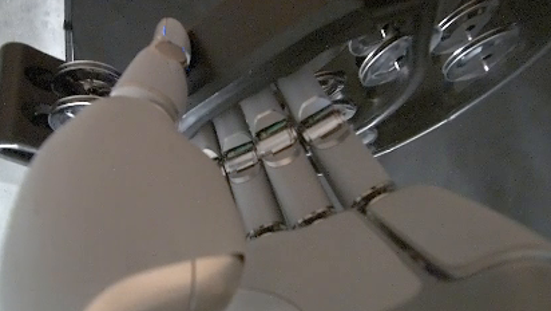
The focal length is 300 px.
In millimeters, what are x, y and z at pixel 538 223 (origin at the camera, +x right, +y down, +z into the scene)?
(314, 76, 423)

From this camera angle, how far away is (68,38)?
2.564ft

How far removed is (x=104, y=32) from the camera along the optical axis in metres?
0.71

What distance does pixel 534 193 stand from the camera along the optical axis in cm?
42.0

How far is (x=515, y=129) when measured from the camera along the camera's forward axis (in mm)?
416

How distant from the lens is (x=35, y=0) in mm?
736

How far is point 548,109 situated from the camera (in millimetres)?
401

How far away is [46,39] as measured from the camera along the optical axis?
0.78 metres

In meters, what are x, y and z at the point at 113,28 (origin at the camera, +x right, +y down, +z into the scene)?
(-0.411, -0.294, 0.694)

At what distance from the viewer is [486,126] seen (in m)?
0.43

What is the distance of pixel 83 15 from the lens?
2.426 ft
